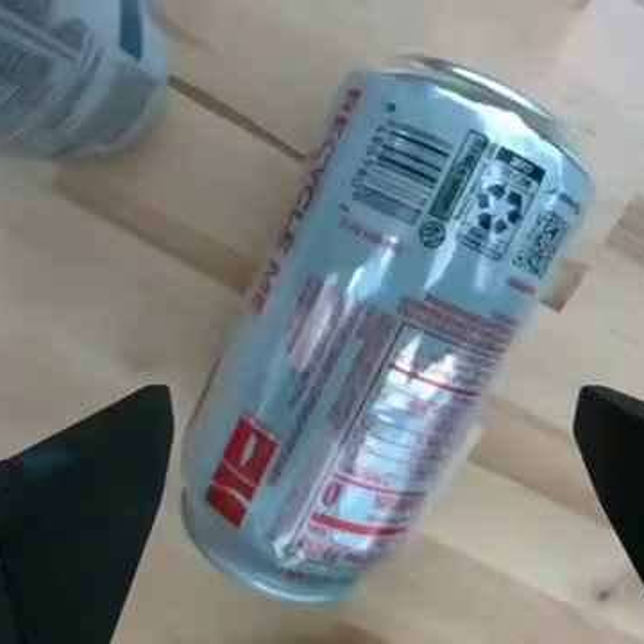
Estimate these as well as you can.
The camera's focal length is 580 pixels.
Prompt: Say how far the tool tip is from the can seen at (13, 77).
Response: That's about 84 mm.

